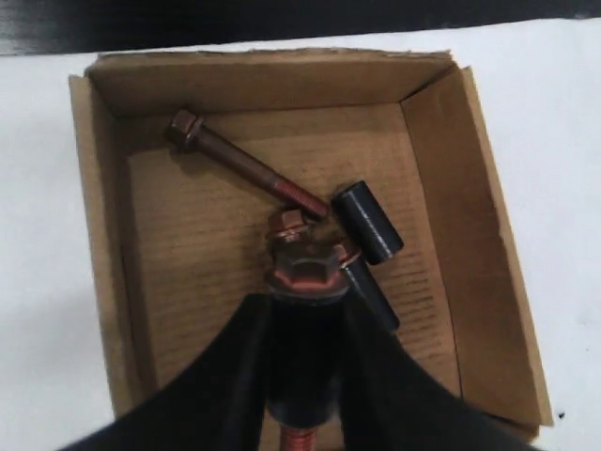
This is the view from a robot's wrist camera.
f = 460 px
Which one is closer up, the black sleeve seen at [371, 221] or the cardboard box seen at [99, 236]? the cardboard box
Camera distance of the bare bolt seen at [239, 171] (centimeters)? 18.2 centimeters
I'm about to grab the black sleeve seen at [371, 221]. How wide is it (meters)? 0.017 meters
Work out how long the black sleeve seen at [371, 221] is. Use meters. 0.034 meters
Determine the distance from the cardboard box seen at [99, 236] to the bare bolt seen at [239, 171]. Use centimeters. 6.2 centimeters
